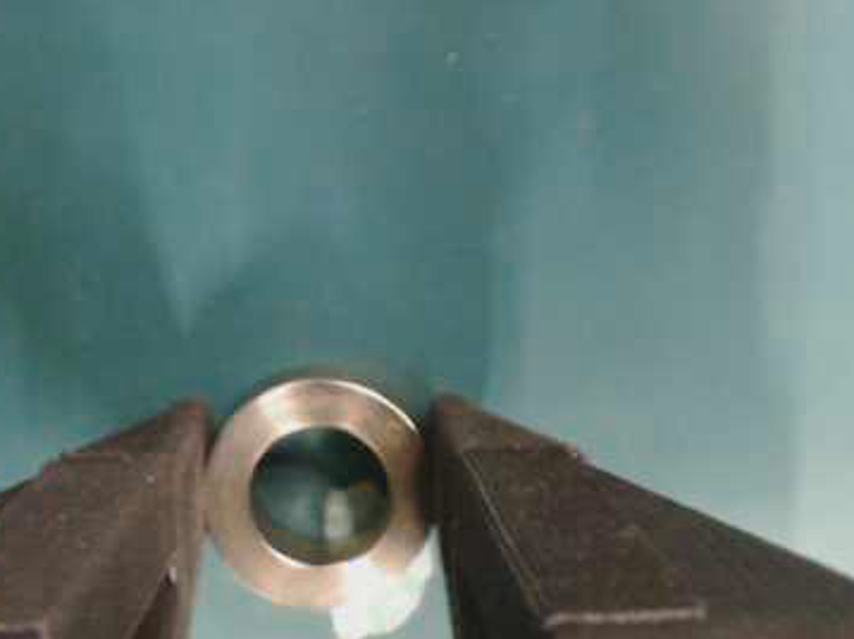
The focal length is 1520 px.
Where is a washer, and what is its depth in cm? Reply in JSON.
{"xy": [318, 487], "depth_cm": 16.9}
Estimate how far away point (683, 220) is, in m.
0.167
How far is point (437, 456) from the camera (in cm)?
15.0
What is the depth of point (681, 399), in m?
0.171
